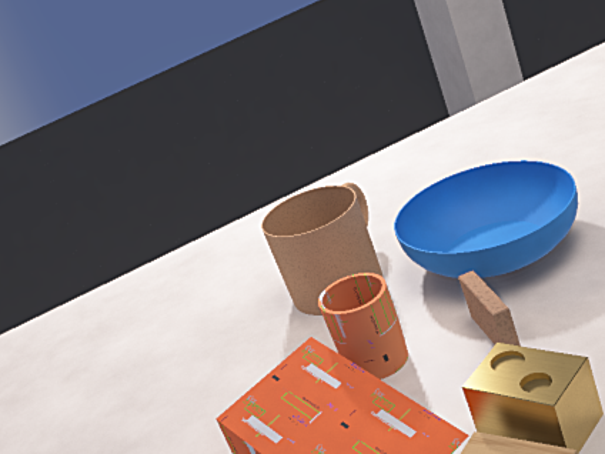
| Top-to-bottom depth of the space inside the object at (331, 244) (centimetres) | 8 |
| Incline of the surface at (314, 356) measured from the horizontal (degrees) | 20 |
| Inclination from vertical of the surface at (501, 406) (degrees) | 0 |
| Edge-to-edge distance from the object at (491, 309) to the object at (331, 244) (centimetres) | 10 |
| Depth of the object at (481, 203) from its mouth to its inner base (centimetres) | 4 |
